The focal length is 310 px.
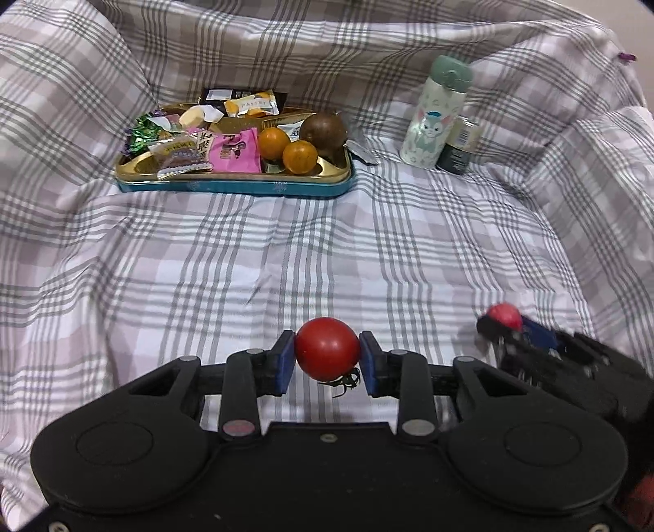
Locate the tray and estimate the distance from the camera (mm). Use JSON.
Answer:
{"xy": [233, 184], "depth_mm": 321}

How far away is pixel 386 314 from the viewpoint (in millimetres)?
272

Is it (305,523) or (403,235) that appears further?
(403,235)

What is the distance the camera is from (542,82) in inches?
13.32

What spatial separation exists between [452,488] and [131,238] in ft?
1.08

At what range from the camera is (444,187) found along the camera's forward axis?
0.43 m

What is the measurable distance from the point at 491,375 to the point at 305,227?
0.26m

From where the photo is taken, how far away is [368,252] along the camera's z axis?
31.7cm

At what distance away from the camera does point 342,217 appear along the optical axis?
0.33 m

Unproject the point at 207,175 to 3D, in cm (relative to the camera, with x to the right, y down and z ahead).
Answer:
(-13.7, -10.3, 31.0)

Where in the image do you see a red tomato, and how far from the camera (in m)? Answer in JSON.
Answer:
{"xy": [327, 348], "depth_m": 0.134}

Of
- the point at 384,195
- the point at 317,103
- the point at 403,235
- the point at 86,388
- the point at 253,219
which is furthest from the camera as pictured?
the point at 317,103

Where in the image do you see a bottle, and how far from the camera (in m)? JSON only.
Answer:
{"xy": [433, 119], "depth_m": 0.392}

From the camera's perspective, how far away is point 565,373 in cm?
13.5

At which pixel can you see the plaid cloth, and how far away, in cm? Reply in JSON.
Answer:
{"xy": [327, 246], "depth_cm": 30.7}

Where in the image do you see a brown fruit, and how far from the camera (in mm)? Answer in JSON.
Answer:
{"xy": [323, 129], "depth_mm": 349}

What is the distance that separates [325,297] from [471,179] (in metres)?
0.35

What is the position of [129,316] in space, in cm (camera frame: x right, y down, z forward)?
(-17.4, 4.3, 22.0)

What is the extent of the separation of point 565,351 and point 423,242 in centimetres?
20.1

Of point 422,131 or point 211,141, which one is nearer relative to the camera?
point 211,141

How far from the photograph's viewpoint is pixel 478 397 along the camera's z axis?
69 millimetres

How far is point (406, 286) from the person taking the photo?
0.29 meters
